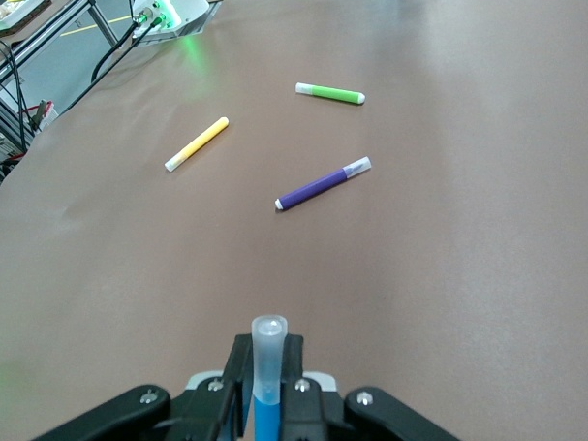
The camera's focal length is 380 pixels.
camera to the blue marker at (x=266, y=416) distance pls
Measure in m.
0.158 metres.

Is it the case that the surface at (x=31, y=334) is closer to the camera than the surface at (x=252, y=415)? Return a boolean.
False

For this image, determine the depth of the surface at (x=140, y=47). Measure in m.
1.011 metres.

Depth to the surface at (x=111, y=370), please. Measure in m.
0.403 metres.

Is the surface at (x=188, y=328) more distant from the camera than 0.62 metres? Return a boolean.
False

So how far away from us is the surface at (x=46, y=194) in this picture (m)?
0.672 metres.

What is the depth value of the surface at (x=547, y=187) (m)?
0.394 metres.

